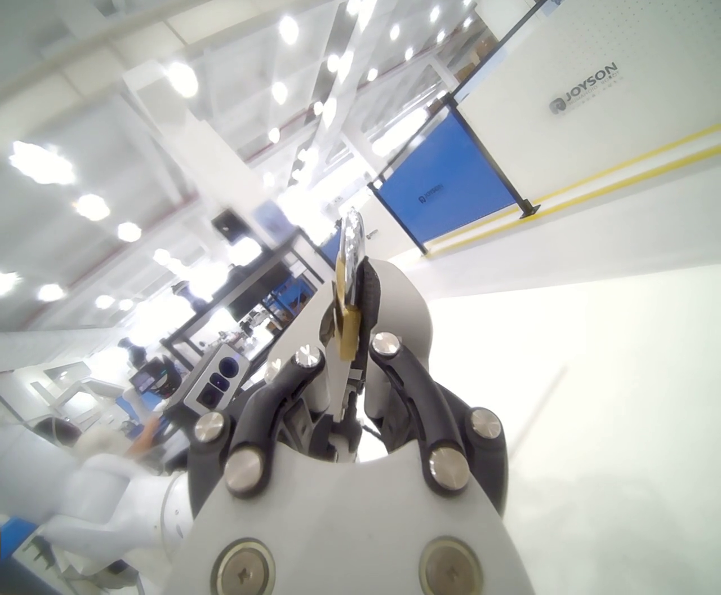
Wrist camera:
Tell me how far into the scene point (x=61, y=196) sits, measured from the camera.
Looks like 2.55 m.
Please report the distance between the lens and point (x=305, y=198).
The camera is 5.50 m from point (x=305, y=198).
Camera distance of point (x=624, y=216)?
Close to 1.33 m.
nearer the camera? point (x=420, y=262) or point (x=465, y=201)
Pretty sure it's point (x=465, y=201).
